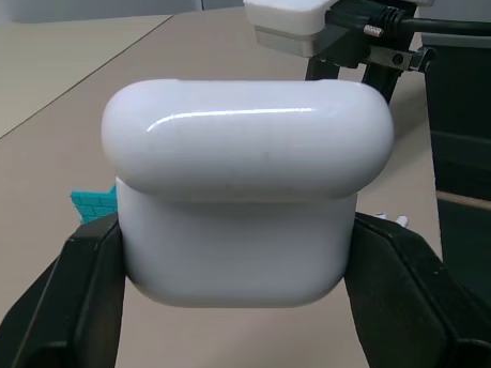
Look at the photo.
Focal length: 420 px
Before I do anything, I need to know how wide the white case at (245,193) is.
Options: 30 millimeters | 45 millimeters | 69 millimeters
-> 45 millimeters
